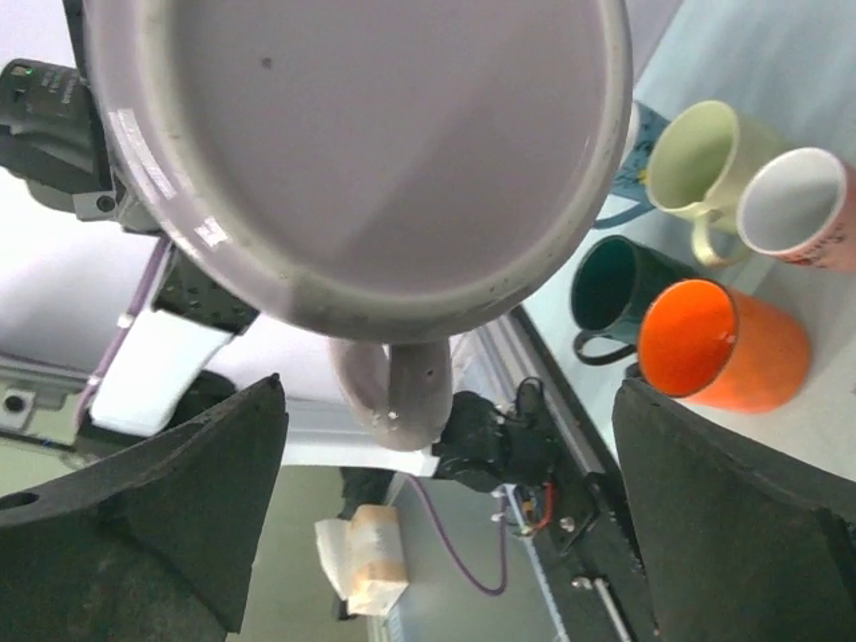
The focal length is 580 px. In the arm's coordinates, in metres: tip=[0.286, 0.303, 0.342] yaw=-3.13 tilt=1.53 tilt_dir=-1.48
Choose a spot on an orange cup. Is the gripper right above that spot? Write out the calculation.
Orange cup: pixel (748, 361)
Going straight down, the gripper lands at: (449, 386)
Error right in the image ~ -0.077 m (measured parallel to the ground, though from here the point appears right of the landing spot)
Error up in the image ~ 0.116 m
Image right, in the arm's axes = (cos(yaw), sin(yaw)) = (cos(-3.13), sin(-3.13)) = (-1.000, -0.012)
Image up, in the arm's axes = (-sin(yaw), cos(yaw)) = (0.012, -1.000)
Move = error right * image right + error up * image up = -0.077 * (-1.000, -0.012) + 0.116 * (0.012, -1.000) = (0.078, -0.115) m
New position = tip + move = (0.286, 0.303) + (0.078, -0.115) = (0.364, 0.188) m
Distance to move = sqrt(0.078**2 + (-0.115)**2) = 0.139 m
Lined up (within 0.02 m)? 0.139 >= 0.02, so no
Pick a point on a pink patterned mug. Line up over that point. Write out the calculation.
Pink patterned mug: pixel (831, 240)
Going straight down, the gripper lands at: (449, 386)
Error right in the image ~ 0.003 m
Error up in the image ~ 0.155 m
Image right, in the arm's axes = (cos(yaw), sin(yaw)) = (cos(-3.13), sin(-3.13)) = (-1.000, -0.012)
Image up, in the arm's axes = (-sin(yaw), cos(yaw)) = (0.012, -1.000)
Move = error right * image right + error up * image up = 0.003 * (-1.000, -0.012) + 0.155 * (0.012, -1.000) = (-0.001, -0.155) m
New position = tip + move = (0.286, 0.303) + (-0.001, -0.155) = (0.285, 0.148) m
Distance to move = sqrt((-0.001)**2 + (-0.155)**2) = 0.155 m
Lined up before the move (within 0.02 m)? 0.155 >= 0.02, so no
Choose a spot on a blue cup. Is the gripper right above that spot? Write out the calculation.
Blue cup: pixel (633, 177)
Going straight down, the gripper lands at: (449, 386)
Error right in the image ~ -0.108 m (measured parallel to the ground, though from here the point appears right of the landing spot)
Error up in the image ~ 0.306 m
Image right, in the arm's axes = (cos(yaw), sin(yaw)) = (cos(-3.13), sin(-3.13)) = (-1.000, -0.012)
Image up, in the arm's axes = (-sin(yaw), cos(yaw)) = (0.012, -1.000)
Move = error right * image right + error up * image up = -0.108 * (-1.000, -0.012) + 0.306 * (0.012, -1.000) = (0.112, -0.305) m
New position = tip + move = (0.286, 0.303) + (0.112, -0.305) = (0.398, -0.002) m
Distance to move = sqrt(0.112**2 + (-0.305)**2) = 0.325 m
Lined up (within 0.02 m)? 0.325 >= 0.02, so no
